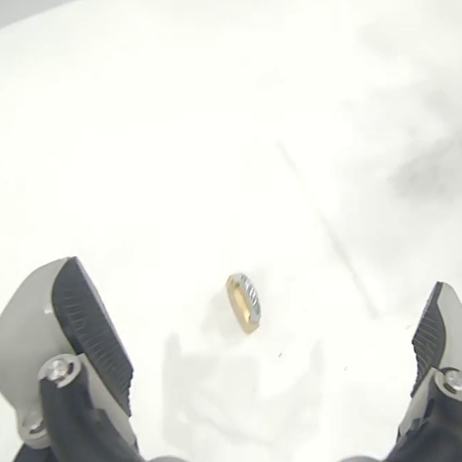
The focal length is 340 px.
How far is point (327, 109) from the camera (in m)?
0.36
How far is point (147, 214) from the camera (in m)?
0.29
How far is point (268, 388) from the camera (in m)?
0.28
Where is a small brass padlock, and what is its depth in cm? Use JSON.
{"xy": [242, 301], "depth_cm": 27.0}
